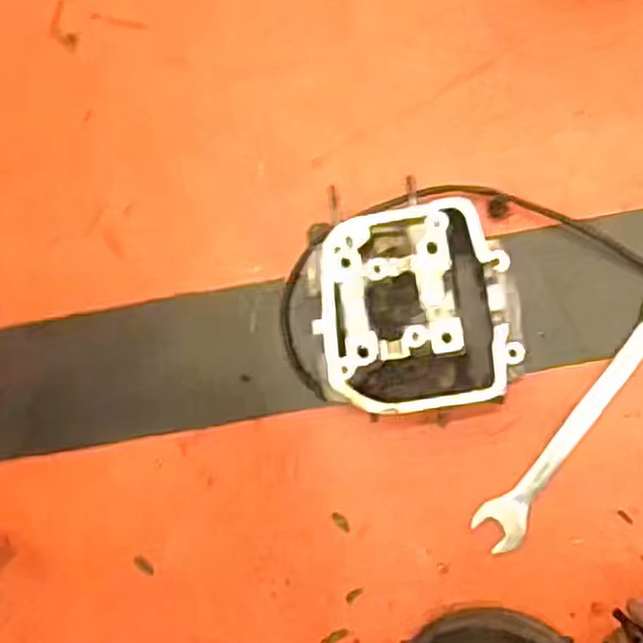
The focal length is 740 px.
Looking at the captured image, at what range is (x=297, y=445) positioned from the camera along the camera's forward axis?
1.680 feet

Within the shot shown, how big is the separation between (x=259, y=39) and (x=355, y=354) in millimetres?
277

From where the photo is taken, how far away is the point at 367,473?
1.636 feet

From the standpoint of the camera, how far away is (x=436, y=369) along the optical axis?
0.457 metres

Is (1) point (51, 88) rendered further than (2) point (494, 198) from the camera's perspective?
Yes

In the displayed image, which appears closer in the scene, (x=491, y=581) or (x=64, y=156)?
(x=491, y=581)

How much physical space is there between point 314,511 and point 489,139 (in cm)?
28.5

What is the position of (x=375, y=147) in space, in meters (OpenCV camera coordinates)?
(0.040, -0.125, 0.535)

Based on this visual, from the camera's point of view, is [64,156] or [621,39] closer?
[621,39]

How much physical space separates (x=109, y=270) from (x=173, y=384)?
0.317 ft

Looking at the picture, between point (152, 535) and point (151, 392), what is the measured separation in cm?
10.8

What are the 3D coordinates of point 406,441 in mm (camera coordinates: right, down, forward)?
(58, 81, 493)

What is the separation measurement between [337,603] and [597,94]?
15.43 inches

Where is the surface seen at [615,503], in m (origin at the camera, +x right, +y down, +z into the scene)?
(0.193, 0.119, 0.466)

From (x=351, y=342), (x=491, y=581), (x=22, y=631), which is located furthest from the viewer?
(x=22, y=631)

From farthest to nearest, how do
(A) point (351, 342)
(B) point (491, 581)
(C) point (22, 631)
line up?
(C) point (22, 631) > (B) point (491, 581) > (A) point (351, 342)

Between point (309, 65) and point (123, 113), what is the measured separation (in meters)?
0.143

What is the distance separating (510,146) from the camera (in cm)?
51.1

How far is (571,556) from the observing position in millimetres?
468

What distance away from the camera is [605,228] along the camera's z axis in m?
0.484

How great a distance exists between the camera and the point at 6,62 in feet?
1.949

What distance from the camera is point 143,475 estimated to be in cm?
53.9

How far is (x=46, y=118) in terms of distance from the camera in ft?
1.902
